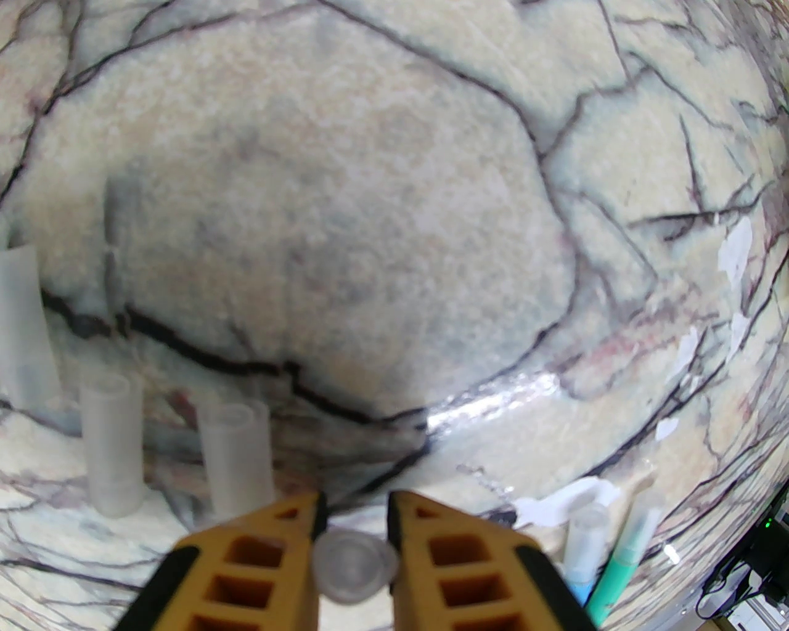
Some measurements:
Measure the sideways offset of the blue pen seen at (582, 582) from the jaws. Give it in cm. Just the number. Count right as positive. +9.2
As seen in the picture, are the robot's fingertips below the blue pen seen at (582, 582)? no
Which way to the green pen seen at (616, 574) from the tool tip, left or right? right
